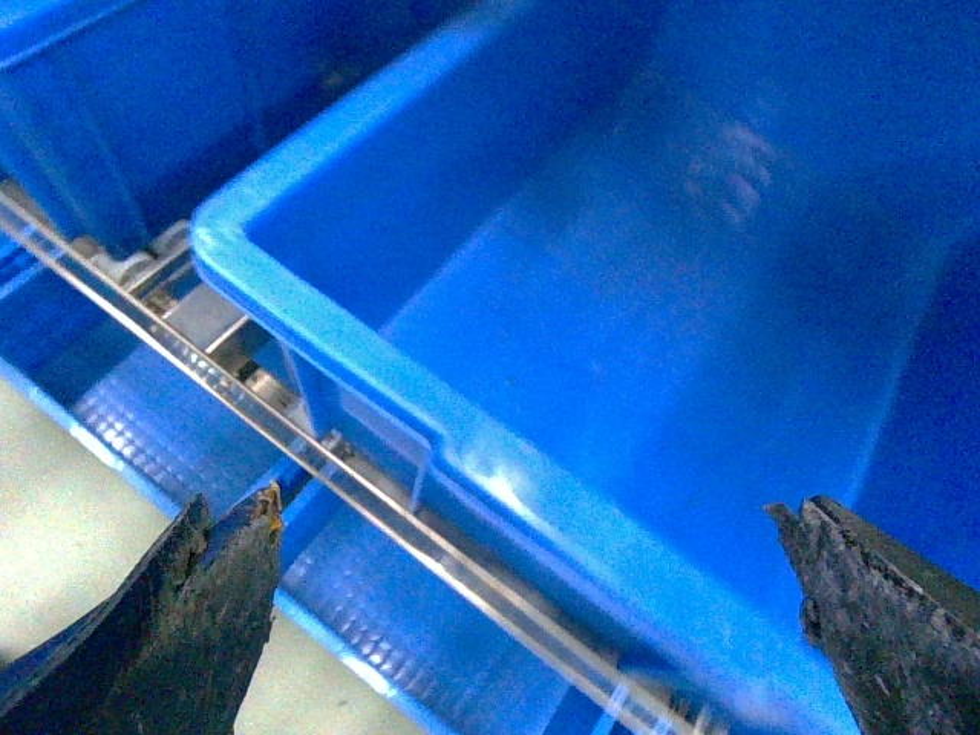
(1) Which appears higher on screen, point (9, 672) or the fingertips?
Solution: the fingertips
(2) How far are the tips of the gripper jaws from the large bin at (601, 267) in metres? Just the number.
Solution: 0.361
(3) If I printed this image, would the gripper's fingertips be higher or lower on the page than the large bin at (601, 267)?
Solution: lower
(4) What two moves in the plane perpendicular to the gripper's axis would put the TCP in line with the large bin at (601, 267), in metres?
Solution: right 0.070, down 0.083
